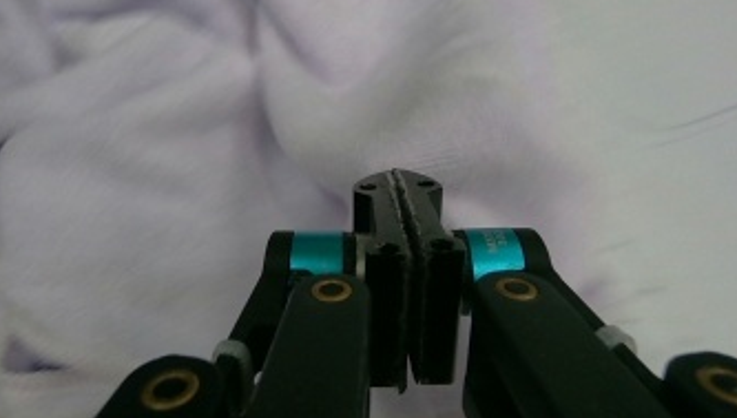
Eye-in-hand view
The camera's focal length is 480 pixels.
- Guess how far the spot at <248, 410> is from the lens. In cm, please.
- 5.1 cm
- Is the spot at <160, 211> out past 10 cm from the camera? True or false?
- true
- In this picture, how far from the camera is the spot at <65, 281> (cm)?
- 17.4 cm
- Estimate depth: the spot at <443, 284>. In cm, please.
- 8.1 cm
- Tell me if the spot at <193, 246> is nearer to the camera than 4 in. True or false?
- false
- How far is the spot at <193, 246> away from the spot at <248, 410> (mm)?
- 137 mm
